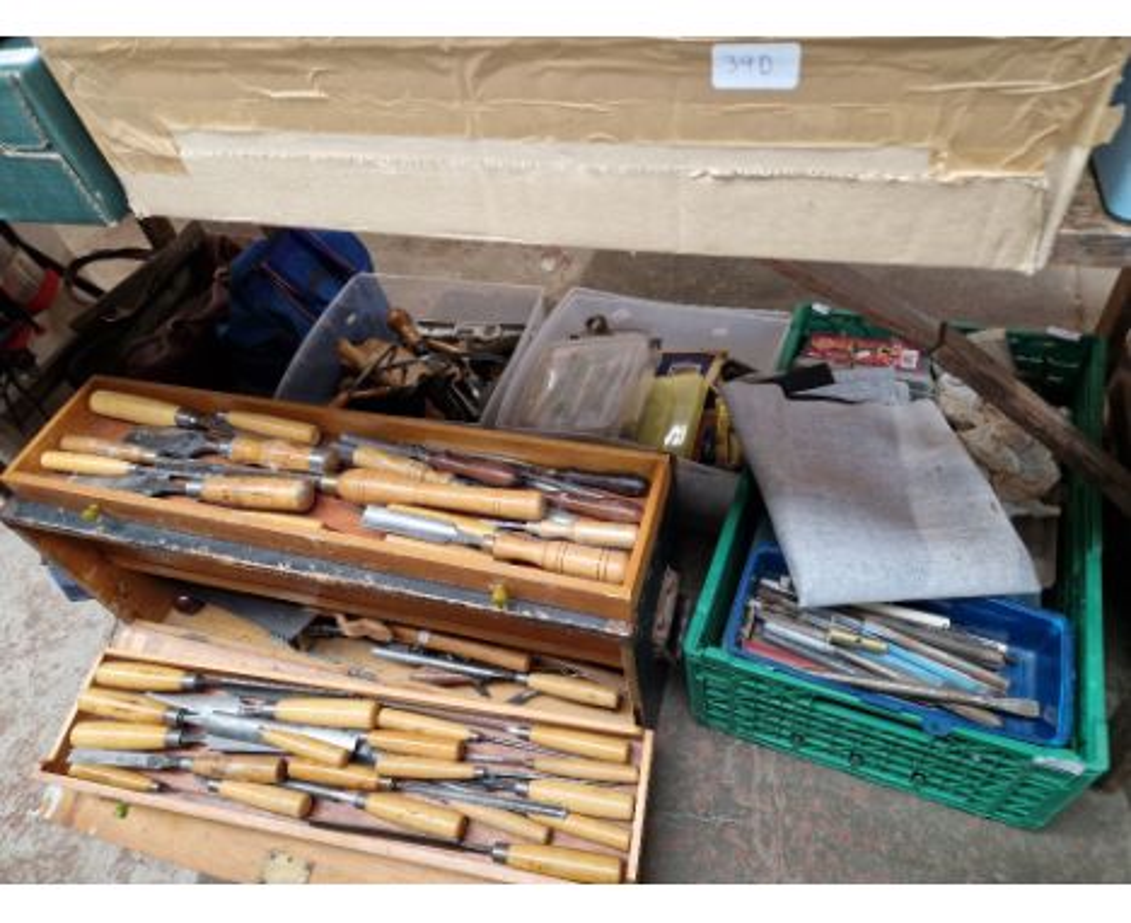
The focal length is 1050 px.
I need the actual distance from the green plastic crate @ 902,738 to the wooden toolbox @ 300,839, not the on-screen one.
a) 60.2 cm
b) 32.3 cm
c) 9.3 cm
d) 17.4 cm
a
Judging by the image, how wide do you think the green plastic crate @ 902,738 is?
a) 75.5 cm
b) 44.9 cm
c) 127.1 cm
b
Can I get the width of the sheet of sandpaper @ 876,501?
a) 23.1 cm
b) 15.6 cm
a
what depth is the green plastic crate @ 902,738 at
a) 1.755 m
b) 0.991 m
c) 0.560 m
b
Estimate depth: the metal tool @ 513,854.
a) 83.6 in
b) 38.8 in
b
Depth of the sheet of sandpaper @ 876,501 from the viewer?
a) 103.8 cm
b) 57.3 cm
a
